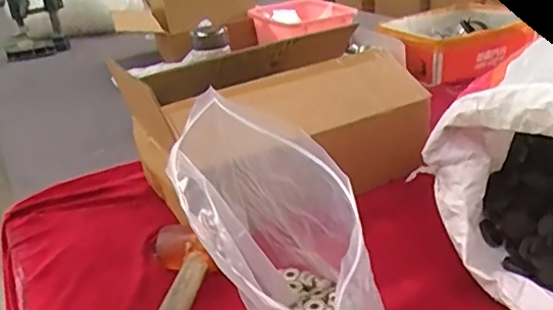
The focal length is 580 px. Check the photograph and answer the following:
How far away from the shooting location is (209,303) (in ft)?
2.001

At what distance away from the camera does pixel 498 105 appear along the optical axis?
22.28 inches

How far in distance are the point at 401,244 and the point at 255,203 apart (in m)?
0.188

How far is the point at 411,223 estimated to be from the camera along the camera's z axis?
0.714 m

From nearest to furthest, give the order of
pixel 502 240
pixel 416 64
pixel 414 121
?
1. pixel 502 240
2. pixel 414 121
3. pixel 416 64

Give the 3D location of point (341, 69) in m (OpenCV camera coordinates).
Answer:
(0.092, -0.120, 0.821)

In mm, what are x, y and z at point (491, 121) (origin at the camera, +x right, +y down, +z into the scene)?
(213, -33, 576)

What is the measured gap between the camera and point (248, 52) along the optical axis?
0.852 metres

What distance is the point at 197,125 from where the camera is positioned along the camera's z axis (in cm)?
47.8

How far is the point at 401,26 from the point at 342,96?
64.8 cm

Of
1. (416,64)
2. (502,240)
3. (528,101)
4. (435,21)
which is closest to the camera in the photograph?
(528,101)

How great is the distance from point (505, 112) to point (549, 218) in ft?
0.481

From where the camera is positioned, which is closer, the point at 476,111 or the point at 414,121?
the point at 476,111

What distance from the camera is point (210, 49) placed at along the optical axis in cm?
103.8

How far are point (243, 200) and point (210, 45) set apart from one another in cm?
50.1

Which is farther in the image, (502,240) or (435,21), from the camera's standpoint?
(435,21)

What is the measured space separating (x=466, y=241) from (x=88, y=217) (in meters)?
0.539

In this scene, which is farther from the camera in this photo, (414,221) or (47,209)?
(47,209)

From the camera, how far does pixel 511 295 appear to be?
57.1 centimetres

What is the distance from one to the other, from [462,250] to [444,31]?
91.8 cm

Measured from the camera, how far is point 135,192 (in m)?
0.929

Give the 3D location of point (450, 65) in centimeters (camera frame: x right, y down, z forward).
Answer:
(35.0, -17.9, 116.7)

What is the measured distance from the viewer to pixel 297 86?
78.3 cm
